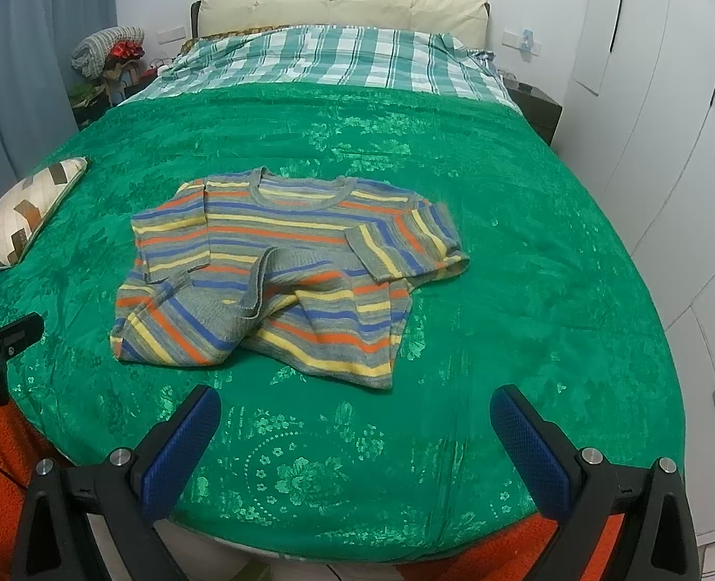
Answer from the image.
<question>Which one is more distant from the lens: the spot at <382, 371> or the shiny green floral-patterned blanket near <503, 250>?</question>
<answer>The shiny green floral-patterned blanket near <503, 250> is further.</answer>
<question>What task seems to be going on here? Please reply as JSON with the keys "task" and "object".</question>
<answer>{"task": "folding or straightening clothing", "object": "striped top"}</answer>
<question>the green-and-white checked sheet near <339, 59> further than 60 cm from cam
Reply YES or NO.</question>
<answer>YES</answer>
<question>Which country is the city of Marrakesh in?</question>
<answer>Marrakesh is in Morocco.</answer>
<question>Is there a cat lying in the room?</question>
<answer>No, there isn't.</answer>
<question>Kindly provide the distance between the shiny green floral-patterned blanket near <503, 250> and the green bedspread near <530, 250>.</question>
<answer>4.9 cm or so.</answer>
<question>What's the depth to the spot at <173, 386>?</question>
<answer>About 27.6 cm.</answer>
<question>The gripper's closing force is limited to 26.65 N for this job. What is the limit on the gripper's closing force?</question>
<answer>The closing force is limited to 26.65 N.</answer>
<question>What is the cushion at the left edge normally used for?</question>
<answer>It is normally used to rest the head or back on comfortably.</answer>
